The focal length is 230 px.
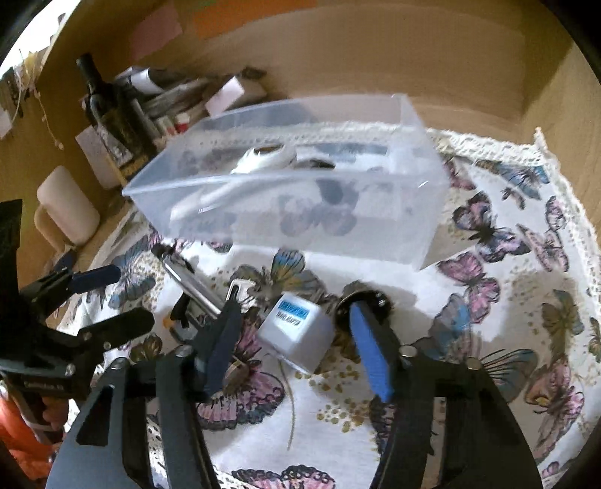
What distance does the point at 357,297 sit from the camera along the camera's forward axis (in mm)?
123

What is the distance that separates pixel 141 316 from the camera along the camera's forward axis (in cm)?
11.7

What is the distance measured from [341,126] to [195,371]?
304 millimetres

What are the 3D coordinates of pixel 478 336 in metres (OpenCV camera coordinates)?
(0.118, 0.055, 0.106)

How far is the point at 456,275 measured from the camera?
136 millimetres

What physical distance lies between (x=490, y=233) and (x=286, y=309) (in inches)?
7.13

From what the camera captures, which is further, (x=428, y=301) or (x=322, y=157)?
(x=322, y=157)

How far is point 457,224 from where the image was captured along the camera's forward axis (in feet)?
0.531

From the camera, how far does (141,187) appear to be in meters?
0.160

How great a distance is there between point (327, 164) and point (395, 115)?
10.1 cm

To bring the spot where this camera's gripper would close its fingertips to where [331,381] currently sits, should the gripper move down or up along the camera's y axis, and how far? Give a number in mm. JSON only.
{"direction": "down", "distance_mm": 39}

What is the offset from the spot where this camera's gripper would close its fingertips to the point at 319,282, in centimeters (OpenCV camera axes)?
(1.6, -1.4, 3.1)

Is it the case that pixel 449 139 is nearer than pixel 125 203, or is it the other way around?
pixel 449 139

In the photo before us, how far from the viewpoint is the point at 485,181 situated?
180 millimetres

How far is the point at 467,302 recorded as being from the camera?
12.3cm

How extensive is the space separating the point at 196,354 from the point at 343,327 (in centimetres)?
8.7

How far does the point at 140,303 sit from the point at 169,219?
85 mm

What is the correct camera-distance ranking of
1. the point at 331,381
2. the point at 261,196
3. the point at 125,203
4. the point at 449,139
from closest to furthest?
the point at 331,381 → the point at 261,196 → the point at 449,139 → the point at 125,203

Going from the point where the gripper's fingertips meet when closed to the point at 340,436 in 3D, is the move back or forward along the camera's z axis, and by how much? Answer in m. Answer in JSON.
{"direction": "back", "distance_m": 0.035}

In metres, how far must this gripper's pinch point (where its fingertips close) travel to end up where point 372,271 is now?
0.063

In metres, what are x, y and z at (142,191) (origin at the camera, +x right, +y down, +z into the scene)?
(-0.129, -0.049, 0.161)

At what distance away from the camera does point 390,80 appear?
0.825 feet

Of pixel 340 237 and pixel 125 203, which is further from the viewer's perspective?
pixel 125 203

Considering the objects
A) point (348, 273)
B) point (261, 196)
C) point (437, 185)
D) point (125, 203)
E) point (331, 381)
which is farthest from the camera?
point (125, 203)

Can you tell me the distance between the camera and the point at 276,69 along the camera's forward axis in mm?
287

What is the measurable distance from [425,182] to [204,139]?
0.941 ft

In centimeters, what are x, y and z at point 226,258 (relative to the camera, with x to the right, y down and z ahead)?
(-5.8, 0.8, 19.2)
